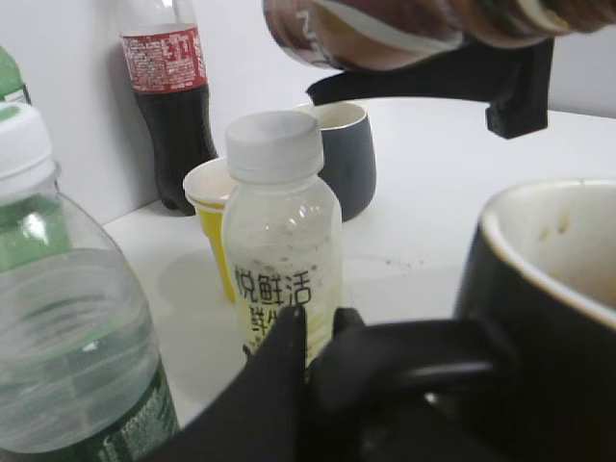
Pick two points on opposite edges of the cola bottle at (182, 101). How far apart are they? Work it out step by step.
Real span ≈ 5.8 cm
Edge pixels: (140, 110), (208, 96)
Span in pixels = √((208 − 140)² + (110 − 96)²) = 69 px
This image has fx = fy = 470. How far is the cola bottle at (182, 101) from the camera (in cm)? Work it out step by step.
Depth = focal length × real span ÷ span in pixels = 470 × 5.8 ÷ 69 = 39.5 cm
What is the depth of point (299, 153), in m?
0.171
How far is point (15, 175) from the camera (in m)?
0.122
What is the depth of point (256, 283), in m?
0.192
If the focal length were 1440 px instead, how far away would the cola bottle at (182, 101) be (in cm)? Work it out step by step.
Depth = focal length × real span ÷ span in pixels = 1440 × 5.8 ÷ 69 = 121.0 cm
